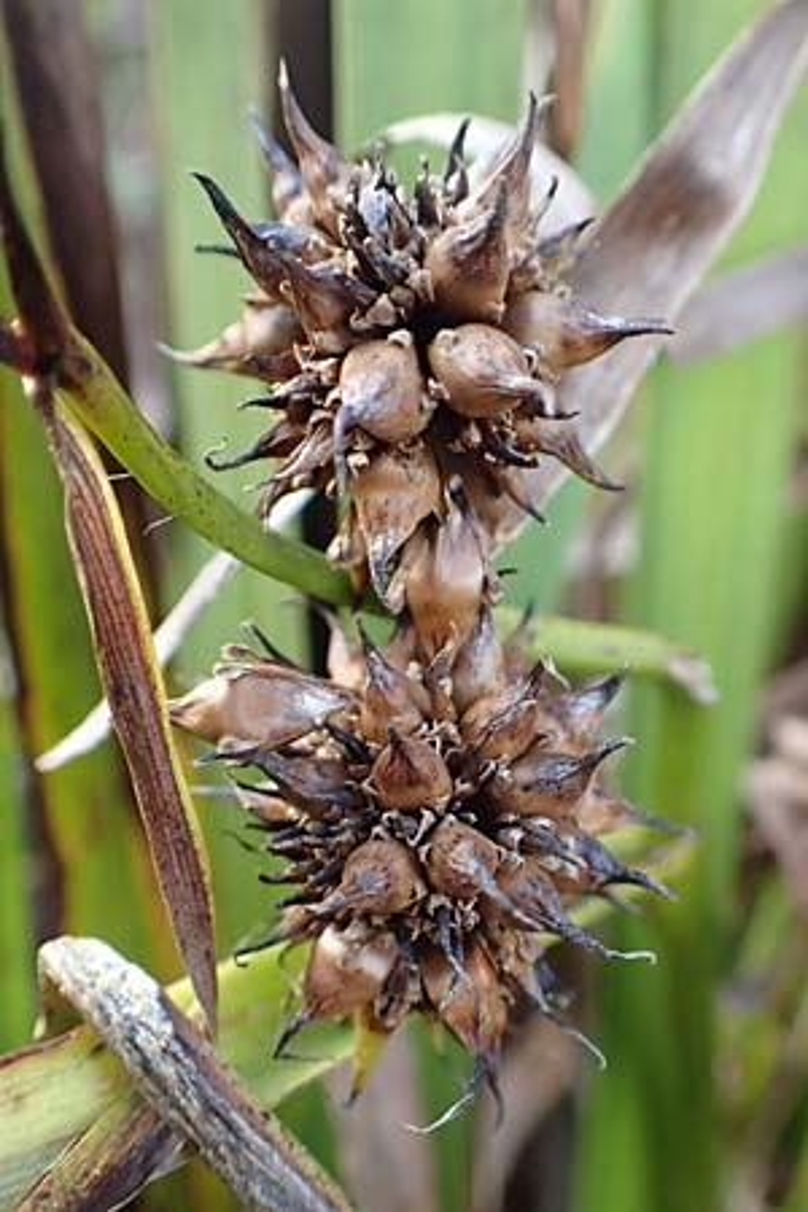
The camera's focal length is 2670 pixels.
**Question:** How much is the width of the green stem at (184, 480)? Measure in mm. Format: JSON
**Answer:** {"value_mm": 2}

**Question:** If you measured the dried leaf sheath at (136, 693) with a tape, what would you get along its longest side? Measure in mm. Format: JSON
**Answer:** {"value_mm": 28}

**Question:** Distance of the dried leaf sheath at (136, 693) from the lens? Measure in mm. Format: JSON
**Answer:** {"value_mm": 114}

